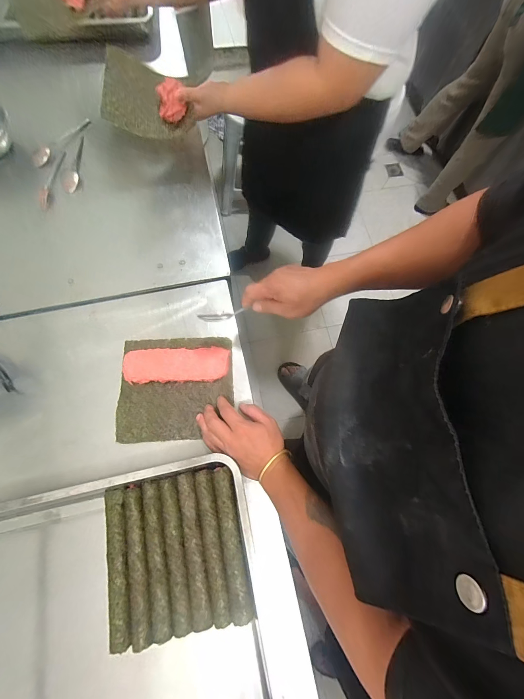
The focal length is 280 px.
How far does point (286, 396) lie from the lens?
1.279 meters

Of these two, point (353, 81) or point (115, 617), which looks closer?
point (115, 617)

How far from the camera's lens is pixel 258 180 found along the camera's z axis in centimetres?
91.9

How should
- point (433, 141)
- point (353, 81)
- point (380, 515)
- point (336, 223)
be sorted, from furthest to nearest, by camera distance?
1. point (433, 141)
2. point (336, 223)
3. point (353, 81)
4. point (380, 515)

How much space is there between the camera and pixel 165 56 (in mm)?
746

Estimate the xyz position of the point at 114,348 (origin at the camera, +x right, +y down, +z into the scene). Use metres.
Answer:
(-0.288, -0.002, 0.548)

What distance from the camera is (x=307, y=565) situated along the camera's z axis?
0.318 metres

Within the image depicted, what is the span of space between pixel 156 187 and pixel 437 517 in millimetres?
743

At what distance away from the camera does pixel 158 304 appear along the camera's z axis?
1.869ft

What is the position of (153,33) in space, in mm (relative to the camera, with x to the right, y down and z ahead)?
(-298, -866, 771)

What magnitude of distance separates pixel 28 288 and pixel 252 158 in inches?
28.35

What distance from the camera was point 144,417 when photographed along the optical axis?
0.494m

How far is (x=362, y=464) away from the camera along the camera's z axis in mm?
252

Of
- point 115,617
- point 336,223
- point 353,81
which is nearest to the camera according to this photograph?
point 115,617

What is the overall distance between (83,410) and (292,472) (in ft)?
1.271

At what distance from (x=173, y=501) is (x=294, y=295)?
36.9cm

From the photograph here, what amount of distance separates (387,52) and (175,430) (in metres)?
0.710

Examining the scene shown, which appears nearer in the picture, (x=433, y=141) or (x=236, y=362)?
(x=236, y=362)

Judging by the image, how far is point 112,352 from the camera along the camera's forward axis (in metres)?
0.546

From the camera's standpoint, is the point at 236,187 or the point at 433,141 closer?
the point at 236,187

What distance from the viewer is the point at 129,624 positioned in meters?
0.393

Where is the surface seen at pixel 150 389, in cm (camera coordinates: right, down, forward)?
(-20.2, 7.2, 51.0)

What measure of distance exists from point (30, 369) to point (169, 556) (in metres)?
0.423
